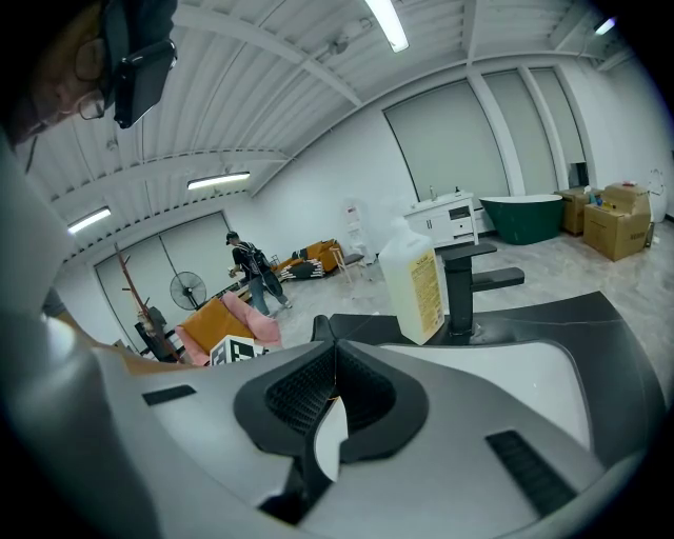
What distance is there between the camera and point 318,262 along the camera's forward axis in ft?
9.42

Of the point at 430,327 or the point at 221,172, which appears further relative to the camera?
the point at 221,172

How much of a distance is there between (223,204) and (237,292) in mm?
2135

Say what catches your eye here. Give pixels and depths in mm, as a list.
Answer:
- black faucet [462,284]: 206 mm
- pale soap bottle [413,284]: 213 mm

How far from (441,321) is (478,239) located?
251.7cm

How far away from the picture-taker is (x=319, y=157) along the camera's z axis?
8.470ft

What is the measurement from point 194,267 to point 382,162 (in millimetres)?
4214

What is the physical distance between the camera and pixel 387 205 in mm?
2433

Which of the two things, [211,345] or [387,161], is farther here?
[387,161]

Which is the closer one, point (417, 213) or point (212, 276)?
point (417, 213)

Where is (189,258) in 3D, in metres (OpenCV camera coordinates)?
(-3.189, -0.131, 2.750)

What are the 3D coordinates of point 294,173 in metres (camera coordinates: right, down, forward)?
(-0.851, -1.880, 2.971)

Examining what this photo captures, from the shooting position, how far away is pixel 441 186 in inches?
76.95

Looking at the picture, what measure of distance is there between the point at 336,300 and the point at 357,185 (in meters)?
1.89

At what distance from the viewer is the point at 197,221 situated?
114.31 inches

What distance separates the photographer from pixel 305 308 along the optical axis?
2.13 metres

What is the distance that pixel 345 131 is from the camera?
216.4cm

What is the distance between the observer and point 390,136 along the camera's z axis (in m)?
1.94
